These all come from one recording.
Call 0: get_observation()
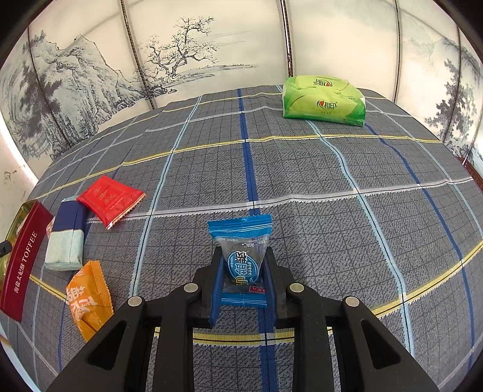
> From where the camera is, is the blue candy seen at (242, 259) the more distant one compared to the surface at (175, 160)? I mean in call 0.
no
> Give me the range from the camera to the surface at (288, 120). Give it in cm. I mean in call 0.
26.1 cm
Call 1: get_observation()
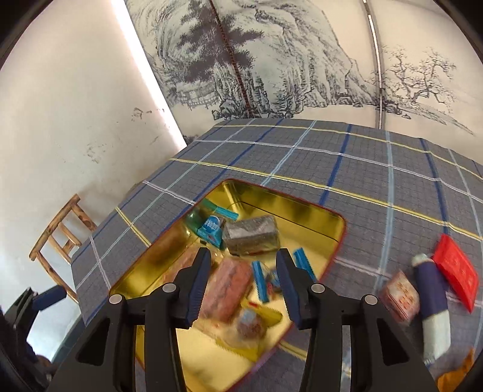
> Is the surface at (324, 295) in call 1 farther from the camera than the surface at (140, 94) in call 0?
no
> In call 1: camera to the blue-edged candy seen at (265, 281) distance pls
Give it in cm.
17.6 cm
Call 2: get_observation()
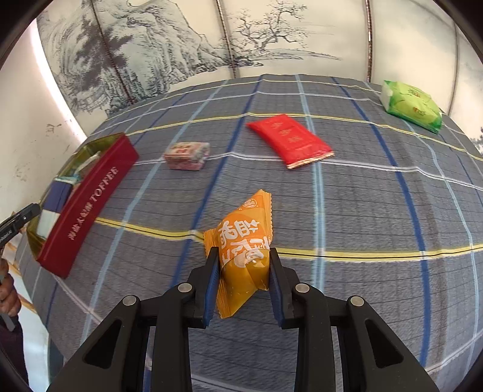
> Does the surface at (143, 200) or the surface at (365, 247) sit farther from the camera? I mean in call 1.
the surface at (143, 200)
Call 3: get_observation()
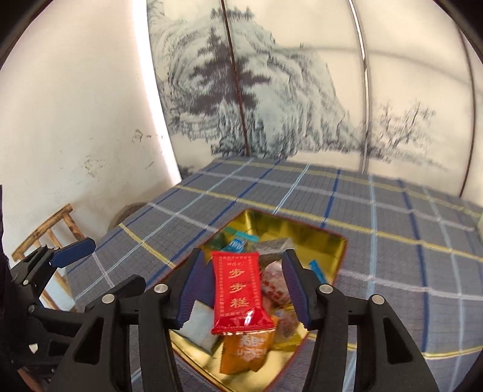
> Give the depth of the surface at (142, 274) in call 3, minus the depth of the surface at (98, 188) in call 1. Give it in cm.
-47.8 cm
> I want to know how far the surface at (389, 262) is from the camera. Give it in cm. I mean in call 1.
15.4 cm
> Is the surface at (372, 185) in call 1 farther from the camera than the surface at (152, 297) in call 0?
yes
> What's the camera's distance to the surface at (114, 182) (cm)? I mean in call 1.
82.3 cm
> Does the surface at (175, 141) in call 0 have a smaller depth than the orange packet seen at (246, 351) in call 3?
no
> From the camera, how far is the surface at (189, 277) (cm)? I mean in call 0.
12.6 cm
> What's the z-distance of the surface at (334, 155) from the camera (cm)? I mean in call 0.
19.3 cm
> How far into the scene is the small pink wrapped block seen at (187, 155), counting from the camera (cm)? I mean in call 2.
19.5 cm
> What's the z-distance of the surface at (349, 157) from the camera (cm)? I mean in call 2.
18.4 cm
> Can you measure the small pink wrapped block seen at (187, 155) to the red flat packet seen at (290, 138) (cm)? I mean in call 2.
11.8 cm
